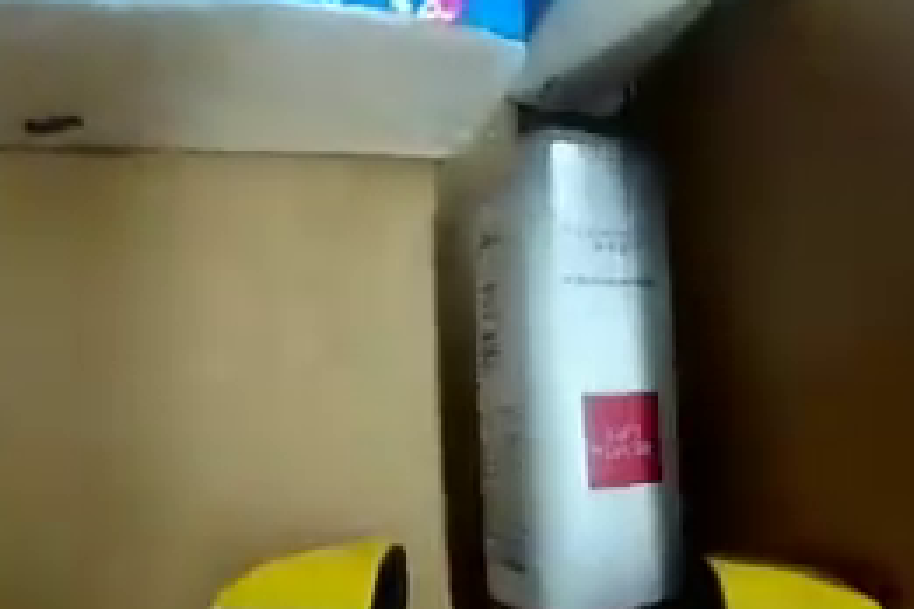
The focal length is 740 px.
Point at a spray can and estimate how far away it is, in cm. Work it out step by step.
Position in the image: (576, 292)
Edge pixels: (485, 478), (674, 471)
Apparent size = √((674 - 485)² + (478 - 471)²) = 189 px
Real size ≈ 3.1 cm
Depth = focal length · real size / apparent size = 740 · 3.1 / 189 = 12.1 cm
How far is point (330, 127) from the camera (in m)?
0.124
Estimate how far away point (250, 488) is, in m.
0.119
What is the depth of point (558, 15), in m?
0.120
